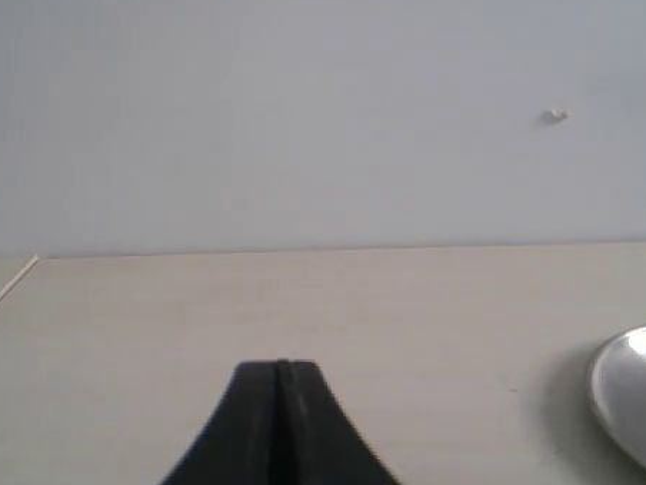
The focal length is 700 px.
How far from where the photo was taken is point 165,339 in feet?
1.873

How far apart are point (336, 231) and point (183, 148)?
0.172m

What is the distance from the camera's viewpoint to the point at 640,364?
19.23 inches

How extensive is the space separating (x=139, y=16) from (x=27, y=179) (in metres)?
0.208

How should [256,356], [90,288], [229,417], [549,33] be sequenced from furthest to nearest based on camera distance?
[90,288]
[549,33]
[256,356]
[229,417]

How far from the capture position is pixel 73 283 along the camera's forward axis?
2.215 ft

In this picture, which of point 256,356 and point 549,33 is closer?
point 256,356

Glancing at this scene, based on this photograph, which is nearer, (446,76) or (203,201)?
(446,76)

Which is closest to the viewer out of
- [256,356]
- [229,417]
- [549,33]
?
[229,417]

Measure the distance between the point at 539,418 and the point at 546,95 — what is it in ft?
0.979

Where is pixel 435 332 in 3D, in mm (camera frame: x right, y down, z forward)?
(88, 71, 563)

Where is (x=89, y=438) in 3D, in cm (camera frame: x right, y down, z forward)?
(-15.5, 13.0, 46.3)

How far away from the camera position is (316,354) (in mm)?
541

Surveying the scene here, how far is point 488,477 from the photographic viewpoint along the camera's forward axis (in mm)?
419

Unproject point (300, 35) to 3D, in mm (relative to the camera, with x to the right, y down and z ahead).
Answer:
(-19, -181, 609)

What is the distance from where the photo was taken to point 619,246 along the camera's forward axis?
68.7cm

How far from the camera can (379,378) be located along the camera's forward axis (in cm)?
51.1

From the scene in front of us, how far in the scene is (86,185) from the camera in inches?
27.12

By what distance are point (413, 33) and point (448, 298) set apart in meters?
0.228

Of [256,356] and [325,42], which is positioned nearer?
[256,356]

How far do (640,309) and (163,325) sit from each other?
1.264 ft

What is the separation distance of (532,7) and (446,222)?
208 millimetres

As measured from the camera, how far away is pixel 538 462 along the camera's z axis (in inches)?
16.85
